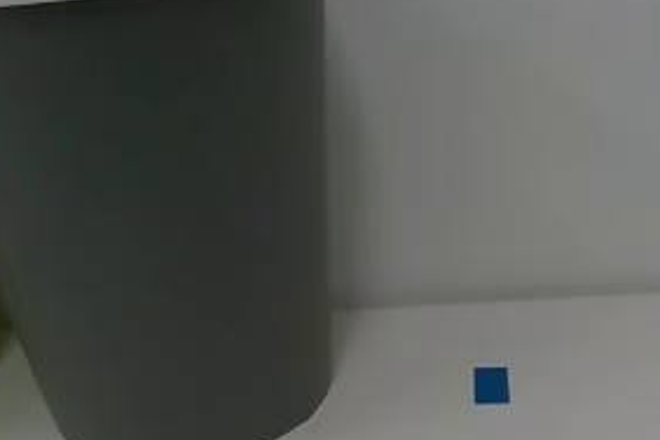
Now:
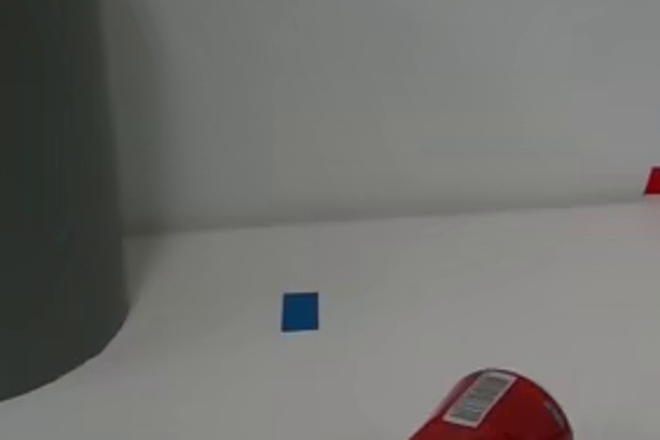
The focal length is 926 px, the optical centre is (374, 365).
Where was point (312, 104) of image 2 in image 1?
[501, 192]
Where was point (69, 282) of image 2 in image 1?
[288, 355]
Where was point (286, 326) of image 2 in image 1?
[479, 399]
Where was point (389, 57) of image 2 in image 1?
[576, 148]
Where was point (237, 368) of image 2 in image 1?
[436, 438]
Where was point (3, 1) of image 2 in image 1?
[257, 113]
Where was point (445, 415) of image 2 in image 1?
out of view
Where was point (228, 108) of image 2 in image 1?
[423, 196]
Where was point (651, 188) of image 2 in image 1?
out of view
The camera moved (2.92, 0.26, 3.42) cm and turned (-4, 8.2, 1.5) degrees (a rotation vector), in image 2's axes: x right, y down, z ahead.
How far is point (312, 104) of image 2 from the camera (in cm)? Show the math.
In image 1: (501, 192)
Lens distortion: small
With the camera's turn undone = (501, 192) rotated by (4, -8.2, -1.5) degrees = (363, 124)
Disparity in x = 363 - 312 = 51 px
Pixels from centre = 363 - 374 = -11 px
Depth = (focal length * move right - pixels from centre * move ahead) / disparity = (926 * 2.92 - (-11) * 3.42) / 51 = (2703.92 - (-37.62)) / 51 = 2741.54 / 51 = 53.8 cm
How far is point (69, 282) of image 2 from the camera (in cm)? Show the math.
In image 1: (288, 355)
Lens distortion: small
With the camera's turn undone = (288, 355) rotated by (4, -8.2, -1.5) degrees = (150, 293)
Disparity in x = 150 - 69 = 81 px
Pixels from centre = 150 - 374 = -224 px
Depth = (focal length * move right - pixels from centre * move ahead) / disparity = (926 * 2.92 - (-224) * 3.42) / 81 = (2703.92 - (-766.08)) / 81 = 3470 / 81 = 42.8 cm
